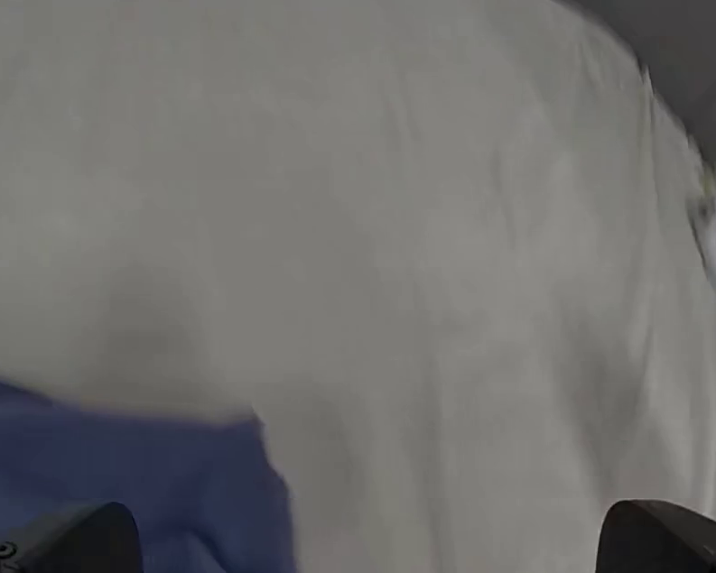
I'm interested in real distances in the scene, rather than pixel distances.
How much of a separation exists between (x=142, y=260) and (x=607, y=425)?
0.311 metres

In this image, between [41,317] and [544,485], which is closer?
[41,317]

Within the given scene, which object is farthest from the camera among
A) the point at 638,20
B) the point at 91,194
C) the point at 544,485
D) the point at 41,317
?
the point at 638,20

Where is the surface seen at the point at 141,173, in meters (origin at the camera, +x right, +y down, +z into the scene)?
(-0.125, -0.064, 0.274)

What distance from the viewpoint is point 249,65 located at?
0.363 meters

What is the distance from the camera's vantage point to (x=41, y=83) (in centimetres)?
27.3

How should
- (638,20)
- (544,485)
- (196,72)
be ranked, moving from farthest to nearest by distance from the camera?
(638,20) → (196,72) → (544,485)

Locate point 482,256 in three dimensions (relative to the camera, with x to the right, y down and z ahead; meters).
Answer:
(0.089, -0.021, 0.357)

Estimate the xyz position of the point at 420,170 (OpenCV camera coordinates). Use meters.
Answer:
(0.047, -0.087, 0.378)

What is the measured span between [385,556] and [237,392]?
0.105m

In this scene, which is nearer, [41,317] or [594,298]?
[41,317]

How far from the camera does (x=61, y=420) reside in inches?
6.26

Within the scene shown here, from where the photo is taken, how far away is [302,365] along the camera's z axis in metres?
0.257

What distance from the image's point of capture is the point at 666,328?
1.333ft

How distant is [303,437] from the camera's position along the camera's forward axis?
9.34 inches

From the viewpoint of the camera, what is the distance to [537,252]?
386 millimetres

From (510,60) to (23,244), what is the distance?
54.8 centimetres

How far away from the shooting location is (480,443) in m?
0.274

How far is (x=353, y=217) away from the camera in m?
0.325

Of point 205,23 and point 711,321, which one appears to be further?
point 711,321

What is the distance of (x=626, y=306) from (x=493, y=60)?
0.323 m

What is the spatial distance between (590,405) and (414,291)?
5.84 inches
